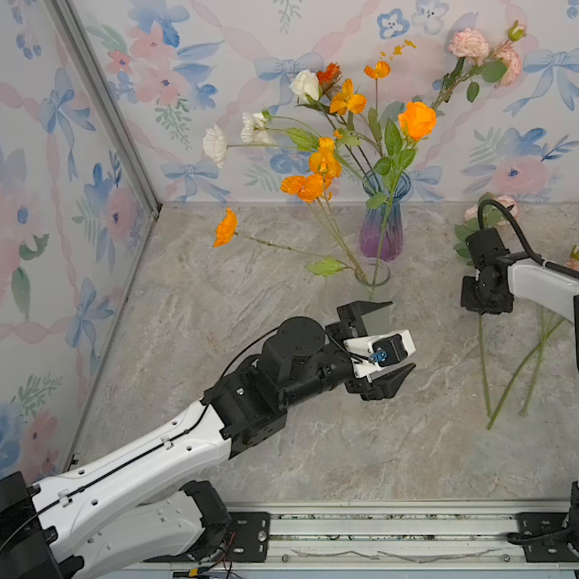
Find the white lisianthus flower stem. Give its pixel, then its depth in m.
(258, 128), 0.814 m
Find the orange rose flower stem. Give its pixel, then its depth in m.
(418, 119), 0.780 m
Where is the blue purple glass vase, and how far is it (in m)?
(382, 231), 1.066 m
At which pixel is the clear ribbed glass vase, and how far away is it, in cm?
(373, 272), 87.7 cm
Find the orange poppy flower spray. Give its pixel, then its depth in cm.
(345, 102), 87.5 cm
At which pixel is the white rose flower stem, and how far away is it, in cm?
(304, 84), 83.8 cm
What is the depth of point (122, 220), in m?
1.126
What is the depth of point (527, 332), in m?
1.001
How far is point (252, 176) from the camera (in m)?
1.201
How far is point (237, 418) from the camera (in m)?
0.533
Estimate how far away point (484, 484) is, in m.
0.816
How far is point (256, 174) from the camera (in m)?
1.193
